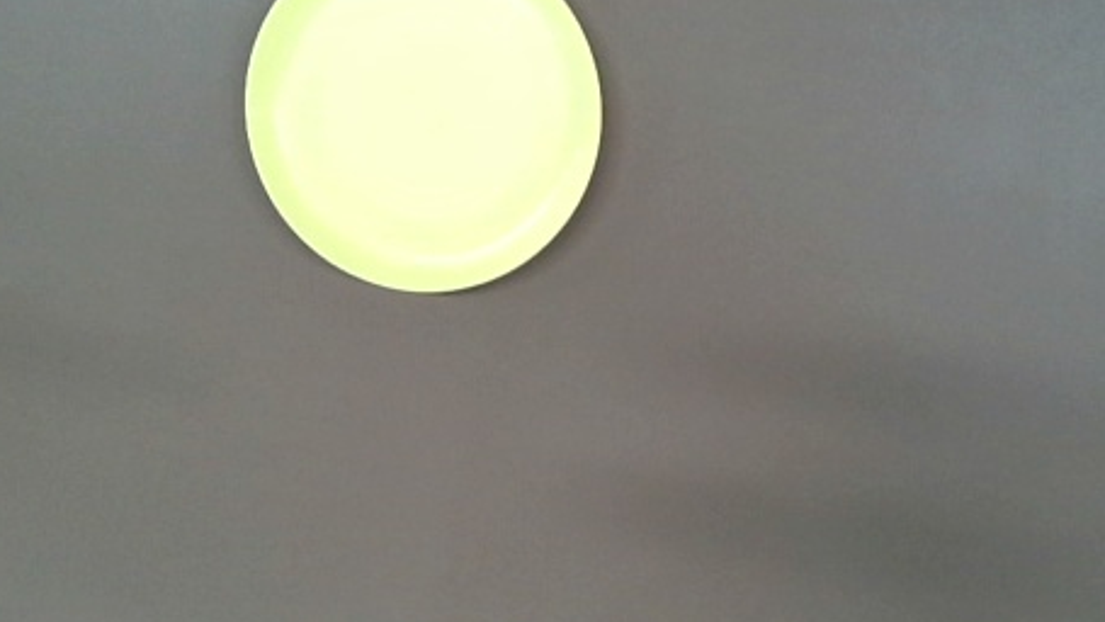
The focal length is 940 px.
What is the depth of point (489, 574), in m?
0.566
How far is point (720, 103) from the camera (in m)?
0.490
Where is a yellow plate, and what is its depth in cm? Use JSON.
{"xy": [421, 76], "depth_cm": 48.6}
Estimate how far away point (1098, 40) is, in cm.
47.6
